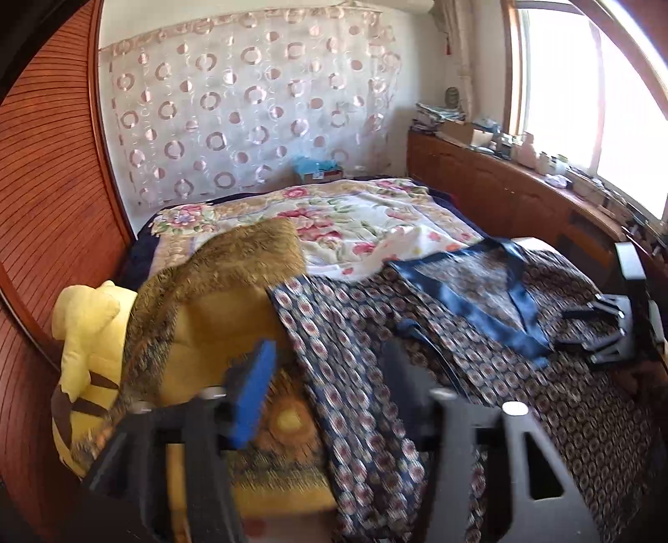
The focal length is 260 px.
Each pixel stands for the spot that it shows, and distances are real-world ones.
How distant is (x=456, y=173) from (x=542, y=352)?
1.707m

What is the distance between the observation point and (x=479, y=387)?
193mm

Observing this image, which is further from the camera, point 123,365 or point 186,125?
point 186,125

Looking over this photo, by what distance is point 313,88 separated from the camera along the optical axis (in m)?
1.486

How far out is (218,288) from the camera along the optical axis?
0.225 metres

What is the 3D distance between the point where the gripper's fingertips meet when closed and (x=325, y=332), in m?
0.074

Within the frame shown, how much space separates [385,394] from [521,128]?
2.094 m

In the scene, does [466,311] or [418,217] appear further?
[418,217]

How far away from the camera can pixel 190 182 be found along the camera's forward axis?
161.3cm

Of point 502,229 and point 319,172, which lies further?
point 319,172

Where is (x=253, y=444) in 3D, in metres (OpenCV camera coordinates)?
(-0.045, 0.100, 0.130)

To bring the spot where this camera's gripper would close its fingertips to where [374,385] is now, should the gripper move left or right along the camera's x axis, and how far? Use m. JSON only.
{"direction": "right", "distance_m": 0.039}

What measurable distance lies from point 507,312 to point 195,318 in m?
0.347

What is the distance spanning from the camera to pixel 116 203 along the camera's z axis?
2.512 feet

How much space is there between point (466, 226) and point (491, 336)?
92.6cm

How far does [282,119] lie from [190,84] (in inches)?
29.33

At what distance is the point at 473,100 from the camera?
1420 millimetres

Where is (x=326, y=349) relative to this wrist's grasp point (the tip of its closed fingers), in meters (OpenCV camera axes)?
(-0.001, 0.017, 0.060)

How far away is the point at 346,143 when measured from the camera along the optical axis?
1808 mm

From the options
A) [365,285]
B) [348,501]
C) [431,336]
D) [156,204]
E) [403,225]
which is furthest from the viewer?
[156,204]

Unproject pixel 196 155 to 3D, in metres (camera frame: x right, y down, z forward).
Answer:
(-0.933, -0.898, 1.513)

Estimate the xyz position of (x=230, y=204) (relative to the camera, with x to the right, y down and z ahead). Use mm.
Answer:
(-461, -364, 1132)

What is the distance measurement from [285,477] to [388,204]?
116.3 cm

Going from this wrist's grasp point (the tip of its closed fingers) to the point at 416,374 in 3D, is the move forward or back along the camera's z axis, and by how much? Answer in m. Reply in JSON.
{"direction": "back", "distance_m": 0.052}

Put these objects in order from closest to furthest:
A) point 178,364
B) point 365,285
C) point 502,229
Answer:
point 178,364 < point 365,285 < point 502,229

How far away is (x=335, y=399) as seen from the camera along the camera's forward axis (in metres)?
0.163

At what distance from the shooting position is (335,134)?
175.0 cm
